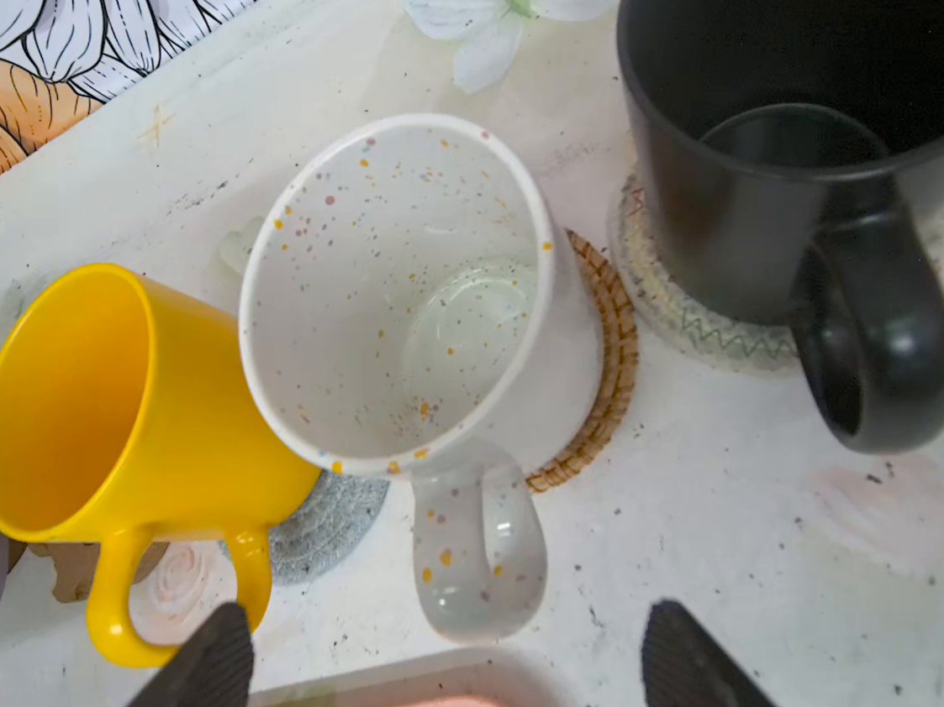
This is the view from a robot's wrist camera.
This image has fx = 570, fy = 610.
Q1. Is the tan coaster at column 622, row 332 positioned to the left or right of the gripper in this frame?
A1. Right, that's it.

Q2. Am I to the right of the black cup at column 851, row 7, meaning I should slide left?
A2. Nope.

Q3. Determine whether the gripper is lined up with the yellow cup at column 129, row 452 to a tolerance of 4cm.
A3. Nope.

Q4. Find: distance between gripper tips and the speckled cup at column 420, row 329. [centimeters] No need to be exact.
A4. It measures 15cm.

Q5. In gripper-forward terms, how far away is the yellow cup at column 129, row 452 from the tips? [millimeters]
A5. That'd be 64mm.

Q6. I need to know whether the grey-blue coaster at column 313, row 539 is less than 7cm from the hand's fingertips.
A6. Nope.

